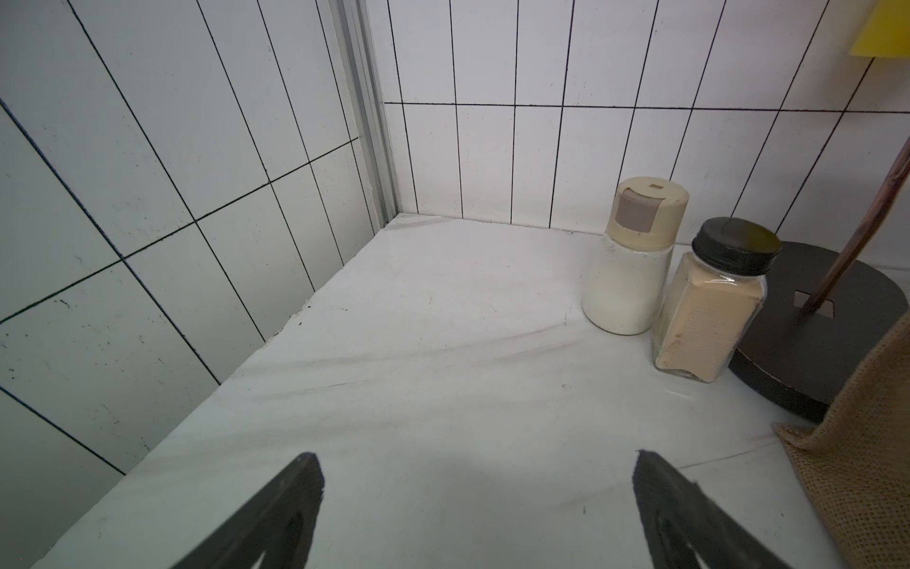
Measured from the camera, the white cylinder is 238 mm away.
The lateral correction needed for the black-lidded jar is to the right.
The axial distance from the jaws to the black-lidded jar is 104 mm.
